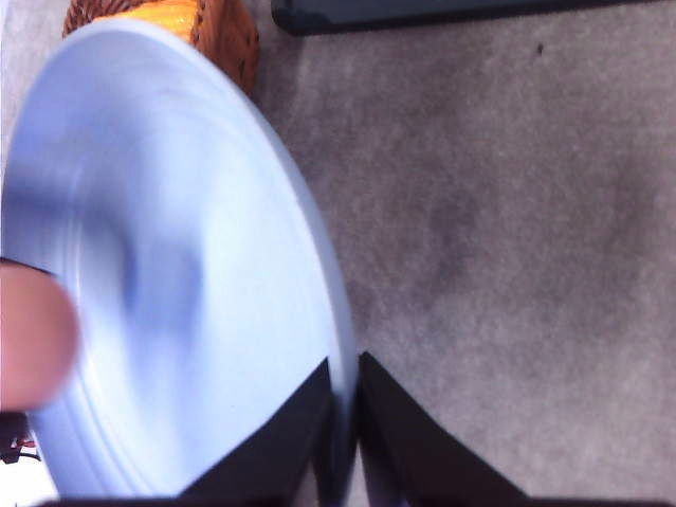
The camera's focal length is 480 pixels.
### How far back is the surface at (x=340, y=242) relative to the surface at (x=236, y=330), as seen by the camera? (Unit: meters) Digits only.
0.11

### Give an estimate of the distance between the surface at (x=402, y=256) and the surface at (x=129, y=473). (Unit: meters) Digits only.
0.15

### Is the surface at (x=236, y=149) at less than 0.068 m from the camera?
No

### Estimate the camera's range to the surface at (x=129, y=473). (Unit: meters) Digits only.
0.18

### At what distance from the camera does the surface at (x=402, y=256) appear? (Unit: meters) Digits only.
0.24

